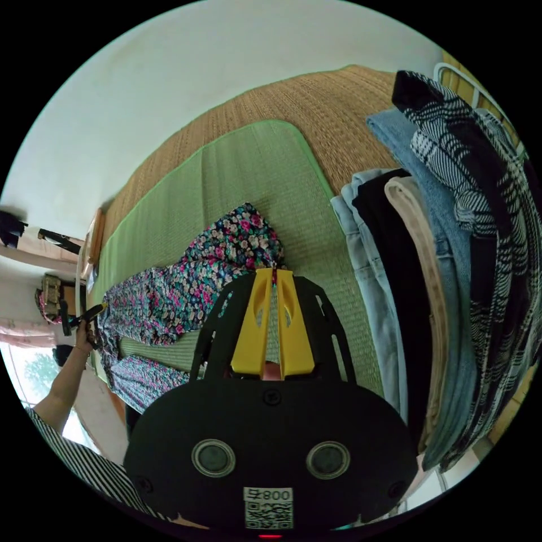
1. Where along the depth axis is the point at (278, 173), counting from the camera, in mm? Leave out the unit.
199
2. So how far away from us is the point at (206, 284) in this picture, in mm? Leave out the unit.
199
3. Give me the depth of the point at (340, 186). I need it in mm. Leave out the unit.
171
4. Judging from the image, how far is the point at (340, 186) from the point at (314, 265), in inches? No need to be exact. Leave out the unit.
4
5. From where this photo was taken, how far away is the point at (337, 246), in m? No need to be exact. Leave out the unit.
0.16
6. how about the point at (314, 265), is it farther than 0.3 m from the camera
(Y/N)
N.
